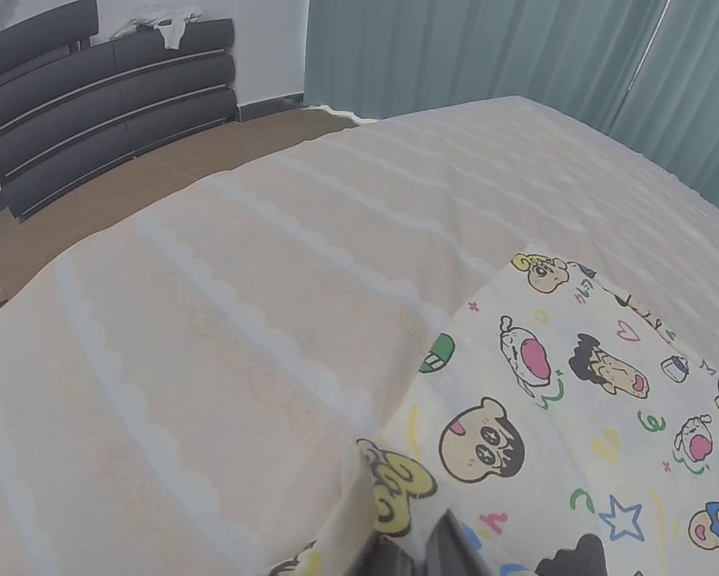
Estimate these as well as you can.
**Question:** How far from the camera would you say the point at <511, 271> is?
**Answer:** About 22.7 centimetres.

**Question:** If you measured straight from the point at <400, 416> to the point at <465, 165> with a ruler, what would you get?
**Answer:** About 34.6 centimetres.

**Question:** Where along the depth axis is the point at <400, 416>, counting from the camera?
**Answer:** About 13.7 centimetres.

**Question:** What is the depth value of the point at <572, 99>?
**Answer:** About 106.3 centimetres.

**Question:** The point at <392, 225> vs the point at <369, 297>: is the first one nearer the camera? Return a boolean.
**Answer:** False

**Question:** What's the depth to the point at <465, 165>?
**Answer:** About 38.3 centimetres.

